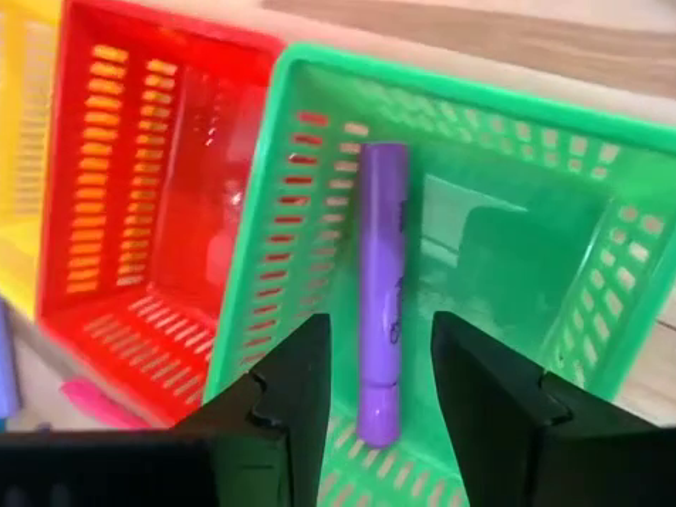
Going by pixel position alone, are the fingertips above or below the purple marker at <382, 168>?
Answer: Below
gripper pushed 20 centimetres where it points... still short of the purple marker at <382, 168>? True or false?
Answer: False
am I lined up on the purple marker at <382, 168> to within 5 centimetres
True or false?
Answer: True
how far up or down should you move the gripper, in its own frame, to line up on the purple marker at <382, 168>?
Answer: Up: 2.5 centimetres
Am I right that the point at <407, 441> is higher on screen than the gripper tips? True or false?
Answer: False
